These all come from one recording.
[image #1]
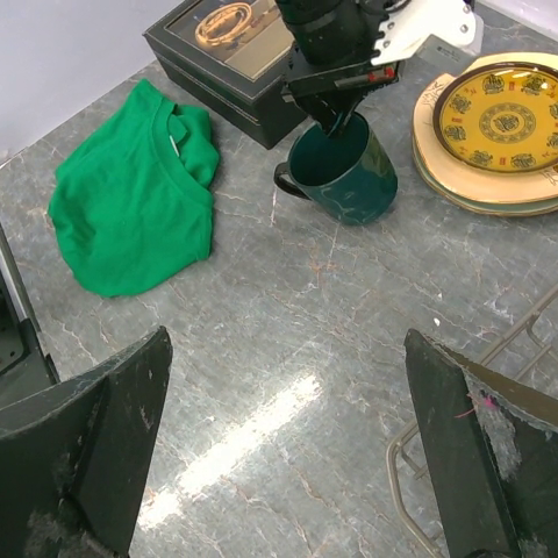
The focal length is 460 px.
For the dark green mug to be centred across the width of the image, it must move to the left.
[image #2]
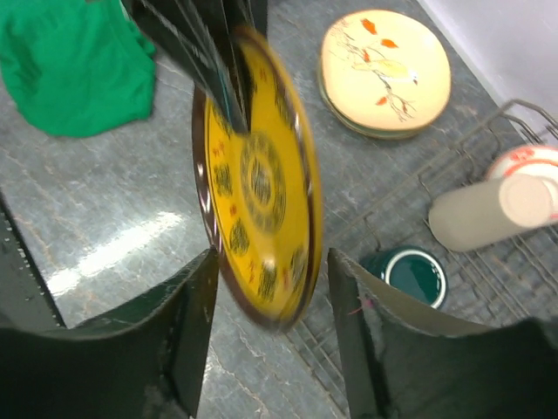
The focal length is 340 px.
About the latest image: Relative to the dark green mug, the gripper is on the left.
